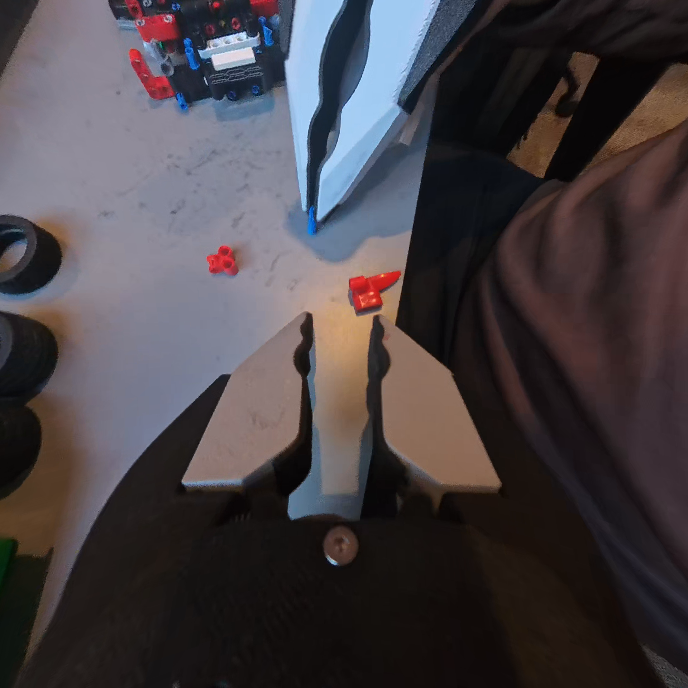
1. Find the distance between point (195, 435) and the camera. (Unit: centimeters)
That's 7.4 cm.
2. Tell me how far into the scene point (531, 464) sits, measured from the camera. (Unit: centimeters)
Looks like 6.7 cm.
3. what is distance between point (53, 30) and point (326, 56)
(Unit: centimeters)
It comes to 23.9 cm.
4. What's the distance from my viewpoint to point (326, 56), in centimeters?
Depth: 12.4 cm.
5. How far into the scene is point (53, 30), counting from the camera, in centimeters?
Roughly 20.7 cm from the viewpoint.
6. If you measured from the camera, would point (97, 313) or point (533, 468) be closer?
Point (533, 468) is in front.
7. At what distance from the camera does point (294, 263) appear, in centimeters?
The camera is 17.1 cm from point (294, 263).
